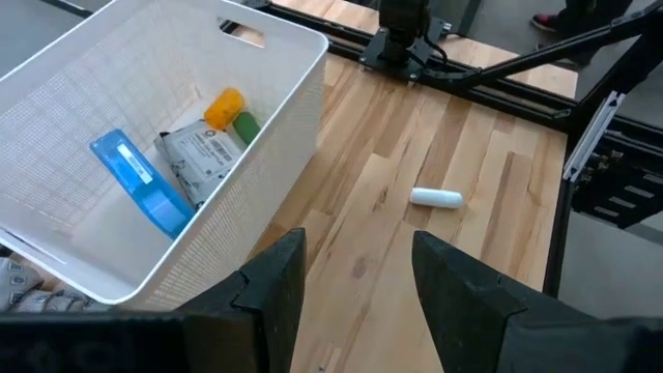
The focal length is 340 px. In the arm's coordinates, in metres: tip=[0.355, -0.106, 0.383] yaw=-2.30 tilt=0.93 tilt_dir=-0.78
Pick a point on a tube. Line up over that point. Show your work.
Tube: at (437, 199)
Going straight down, the gripper lands at: (324, 365)
Gap right in the image ≈ 0.175 m
Gap up in the image ≈ 0.232 m
Image right, in the arm's axes = (cos(yaw), sin(yaw)) = (cos(-2.30), sin(-2.30)) = (-0.666, -0.746)
Image up, in the arm's axes = (-sin(yaw), cos(yaw)) = (0.746, -0.666)
Move = gap right * image right + gap up * image up = 0.175 * (-0.666, -0.746) + 0.232 * (0.746, -0.666) = (0.057, -0.285) m
New position = tip + move = (0.355, -0.106) + (0.057, -0.285) = (0.412, -0.391) m
Length of the move = sqrt(0.057^2 + (-0.285)^2) = 0.291 m
Lined up before moving (within 0.02 m)? 0.291 >= 0.02, so no
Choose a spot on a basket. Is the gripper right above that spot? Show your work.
Basket: at (300, 62)
Going straight down, the gripper lands at: (324, 365)
Gap right in the image ≈ -0.045 m
Gap up in the image ≈ 0.350 m
Image right, in the arm's axes = (cos(yaw), sin(yaw)) = (cos(-2.30), sin(-2.30)) = (-0.666, -0.746)
Image up, in the arm's axes = (-sin(yaw), cos(yaw)) = (0.746, -0.666)
Move = gap right * image right + gap up * image up = -0.045 * (-0.666, -0.746) + 0.350 * (0.746, -0.666) = (0.291, -0.200) m
New position = tip + move = (0.355, -0.106) + (0.291, -0.200) = (0.646, -0.306) m
Length of the move = sqrt(0.291^2 + (-0.200)^2) = 0.353 m
Lined up (within 0.02 m)? 0.353 >= 0.02, so no
